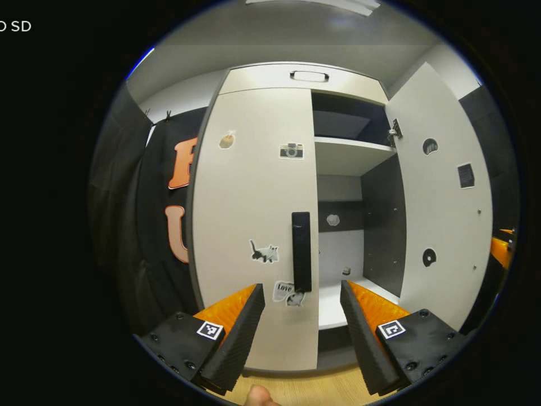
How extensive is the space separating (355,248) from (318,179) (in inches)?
12.91

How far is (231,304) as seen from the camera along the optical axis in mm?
104

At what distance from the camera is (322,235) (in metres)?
0.598

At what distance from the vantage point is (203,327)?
2.61 inches

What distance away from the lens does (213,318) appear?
84 millimetres

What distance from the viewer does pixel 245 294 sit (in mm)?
123

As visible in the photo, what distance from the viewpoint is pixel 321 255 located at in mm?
597

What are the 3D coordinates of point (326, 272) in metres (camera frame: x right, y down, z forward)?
(0.197, 0.294, 0.598)

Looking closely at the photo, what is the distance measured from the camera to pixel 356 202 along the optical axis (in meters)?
0.602

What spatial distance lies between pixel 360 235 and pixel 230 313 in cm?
62.9

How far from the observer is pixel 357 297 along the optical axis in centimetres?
9.9

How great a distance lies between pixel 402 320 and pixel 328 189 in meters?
0.579

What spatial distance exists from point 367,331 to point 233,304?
0.087m

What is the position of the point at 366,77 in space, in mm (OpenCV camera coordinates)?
(260, -433, 354)

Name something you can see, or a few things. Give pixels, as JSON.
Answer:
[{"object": "dark vertical handle", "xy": [301, 251]}]
